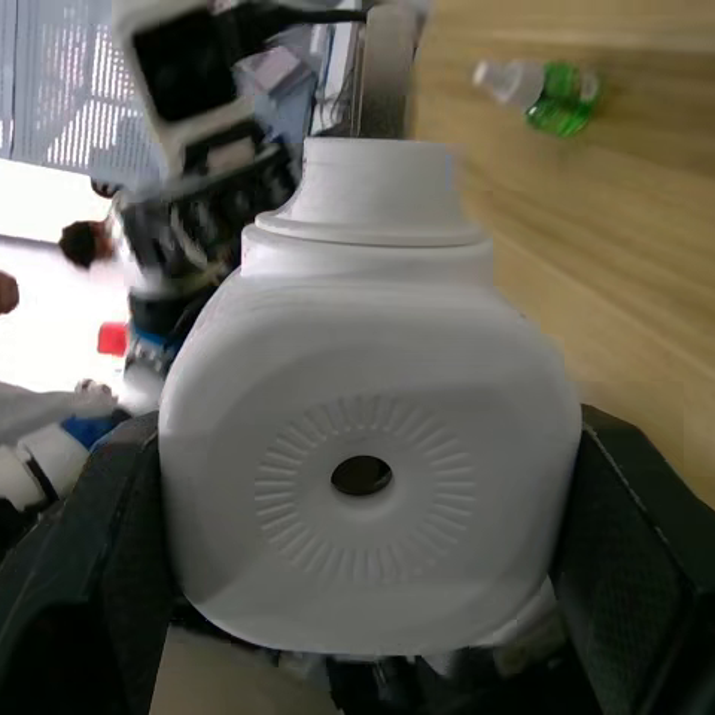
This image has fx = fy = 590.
Prompt: Estimate depth: the white cap @ (516, 82). [mm] Digits only.
Response: 356

Prompt: Need the white cap @ (516, 82)'s length. [mm] Digits only.
Response: 39

Prompt: Is the breadth of the white cap @ (516, 82) smaller than 42 mm?
Response: yes

Prompt: Could you estimate how far the bottle @ (556, 93) is from the camera, in mm? Digits only.
Response: 361

